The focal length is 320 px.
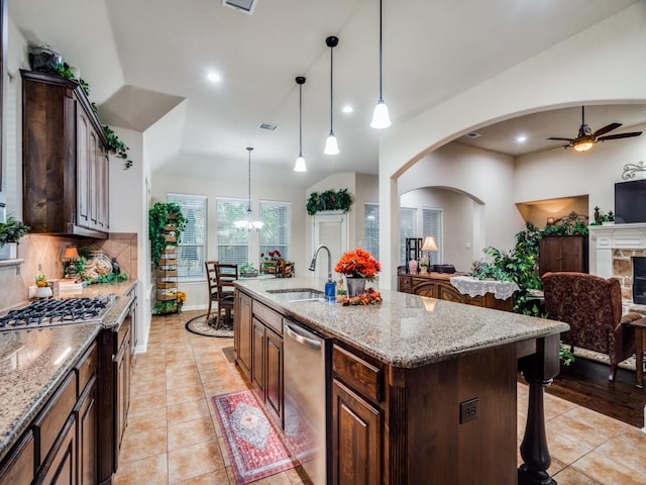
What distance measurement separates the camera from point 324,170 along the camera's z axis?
6.96 meters

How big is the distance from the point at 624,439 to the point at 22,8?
5.02m

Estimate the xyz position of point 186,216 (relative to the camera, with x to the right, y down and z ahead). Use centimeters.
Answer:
(-290, -55, 676)

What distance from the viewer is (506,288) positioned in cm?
397

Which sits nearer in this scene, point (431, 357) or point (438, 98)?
point (431, 357)

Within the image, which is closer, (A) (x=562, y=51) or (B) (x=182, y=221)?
(A) (x=562, y=51)

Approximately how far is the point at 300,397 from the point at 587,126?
5.79 m

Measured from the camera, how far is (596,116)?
499 centimetres

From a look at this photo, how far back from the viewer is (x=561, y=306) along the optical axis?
3490 mm

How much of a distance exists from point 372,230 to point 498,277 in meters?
3.42

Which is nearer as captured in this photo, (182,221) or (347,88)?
(347,88)

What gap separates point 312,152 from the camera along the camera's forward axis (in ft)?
19.5

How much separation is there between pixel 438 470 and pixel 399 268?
193 inches

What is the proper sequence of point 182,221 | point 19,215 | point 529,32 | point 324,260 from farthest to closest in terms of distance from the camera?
point 324,260
point 182,221
point 529,32
point 19,215

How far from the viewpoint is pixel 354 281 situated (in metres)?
2.18

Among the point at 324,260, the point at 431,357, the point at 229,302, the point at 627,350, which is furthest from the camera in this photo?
the point at 324,260

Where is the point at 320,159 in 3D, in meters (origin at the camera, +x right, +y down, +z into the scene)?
(-0.05, -1.65, 6.32)

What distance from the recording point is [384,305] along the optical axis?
83.1 inches

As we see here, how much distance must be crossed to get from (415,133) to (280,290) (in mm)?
2883

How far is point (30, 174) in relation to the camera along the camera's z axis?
7.07ft

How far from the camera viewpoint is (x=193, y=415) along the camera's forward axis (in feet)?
8.48

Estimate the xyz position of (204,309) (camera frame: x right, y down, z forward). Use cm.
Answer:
(-247, 140, 664)

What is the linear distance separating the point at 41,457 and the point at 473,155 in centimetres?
724
